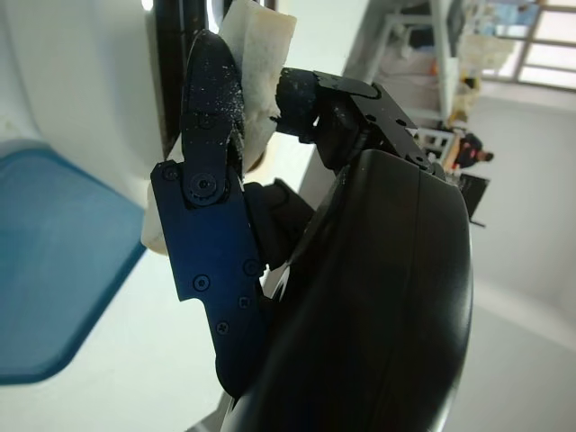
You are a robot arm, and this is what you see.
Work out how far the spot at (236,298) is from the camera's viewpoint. 7cm
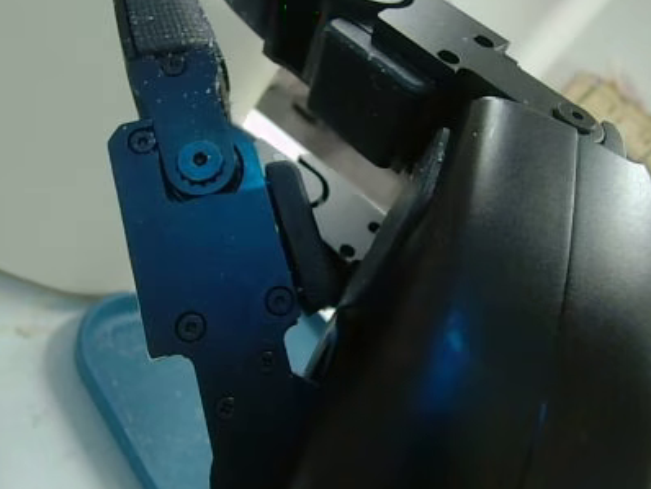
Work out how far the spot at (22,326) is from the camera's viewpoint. 23cm
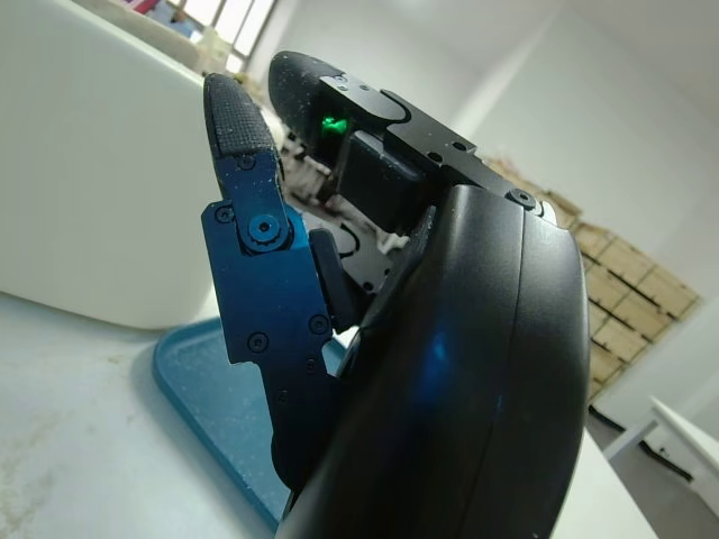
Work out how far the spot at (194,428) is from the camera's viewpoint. 21cm
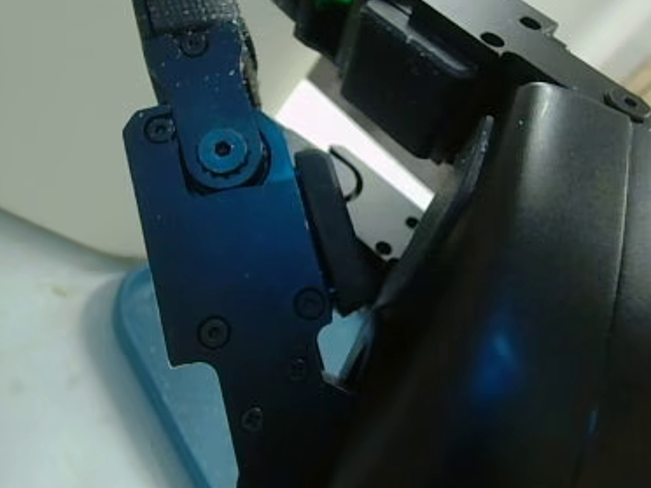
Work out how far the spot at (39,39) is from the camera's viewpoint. 21cm
